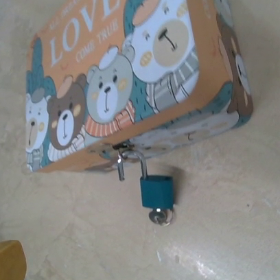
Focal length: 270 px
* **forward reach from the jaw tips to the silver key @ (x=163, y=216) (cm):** 9.8
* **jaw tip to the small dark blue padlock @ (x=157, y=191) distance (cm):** 10.3
